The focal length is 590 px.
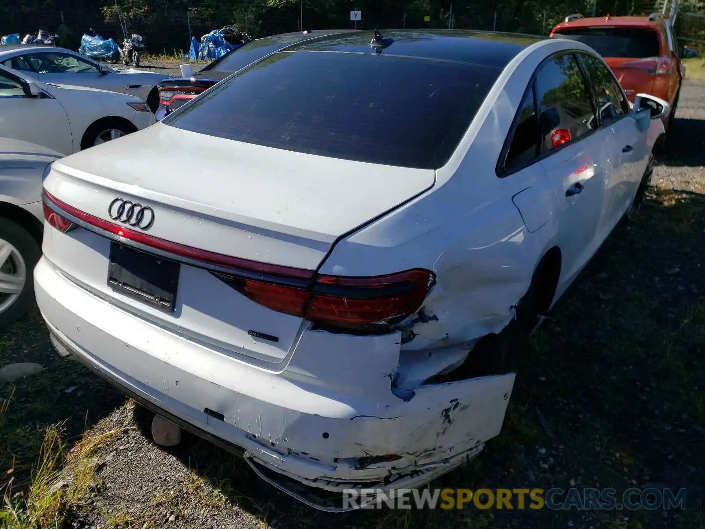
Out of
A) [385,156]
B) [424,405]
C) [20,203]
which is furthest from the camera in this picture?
[20,203]

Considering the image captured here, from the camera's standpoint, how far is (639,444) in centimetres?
269

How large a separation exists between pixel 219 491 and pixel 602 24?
24.7 feet

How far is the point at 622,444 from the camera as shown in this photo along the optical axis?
105 inches

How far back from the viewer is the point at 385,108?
2.50 m

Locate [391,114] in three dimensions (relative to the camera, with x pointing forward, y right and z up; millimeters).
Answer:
(2453, 161, 625)

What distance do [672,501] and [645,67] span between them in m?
6.04

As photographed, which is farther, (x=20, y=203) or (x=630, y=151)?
(x=630, y=151)

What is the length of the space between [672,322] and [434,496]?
2.22 metres

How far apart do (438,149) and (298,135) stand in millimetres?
585

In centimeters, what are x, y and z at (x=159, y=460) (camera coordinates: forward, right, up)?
(254, -83, -85)

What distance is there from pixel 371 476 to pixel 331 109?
1.51m

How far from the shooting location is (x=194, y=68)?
1947 centimetres

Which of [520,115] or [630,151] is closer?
[520,115]

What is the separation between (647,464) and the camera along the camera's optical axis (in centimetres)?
258

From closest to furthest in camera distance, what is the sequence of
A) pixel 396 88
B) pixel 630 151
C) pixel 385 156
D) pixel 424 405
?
1. pixel 424 405
2. pixel 385 156
3. pixel 396 88
4. pixel 630 151

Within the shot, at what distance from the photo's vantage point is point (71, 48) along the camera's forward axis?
84.2 ft

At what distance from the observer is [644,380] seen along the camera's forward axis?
313 centimetres

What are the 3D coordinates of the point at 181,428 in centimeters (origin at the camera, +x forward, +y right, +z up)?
(244, -71, -68)

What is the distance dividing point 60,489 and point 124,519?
320 millimetres

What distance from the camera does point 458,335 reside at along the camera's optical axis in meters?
2.01

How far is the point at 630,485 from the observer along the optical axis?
8.12 ft
